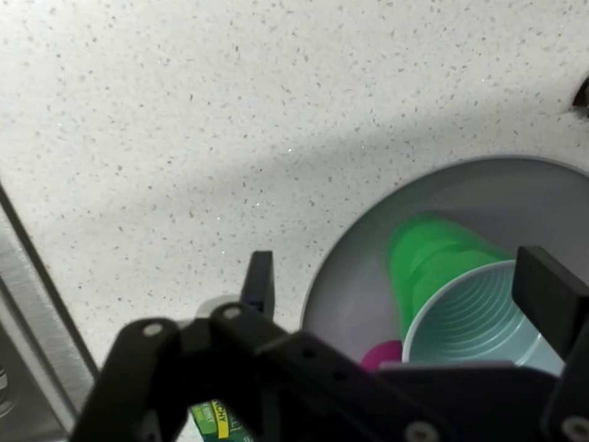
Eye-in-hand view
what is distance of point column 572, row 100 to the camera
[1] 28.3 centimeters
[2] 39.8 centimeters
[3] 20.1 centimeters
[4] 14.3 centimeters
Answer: 1
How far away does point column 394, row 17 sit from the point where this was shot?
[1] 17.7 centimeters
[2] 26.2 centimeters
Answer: 2
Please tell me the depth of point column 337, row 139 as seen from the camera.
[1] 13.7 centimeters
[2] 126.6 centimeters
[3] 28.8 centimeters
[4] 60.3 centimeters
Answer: 3
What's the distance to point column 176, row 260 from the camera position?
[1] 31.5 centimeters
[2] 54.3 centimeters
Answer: 1
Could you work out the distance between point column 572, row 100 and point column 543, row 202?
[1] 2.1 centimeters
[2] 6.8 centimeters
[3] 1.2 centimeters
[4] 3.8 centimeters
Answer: 2
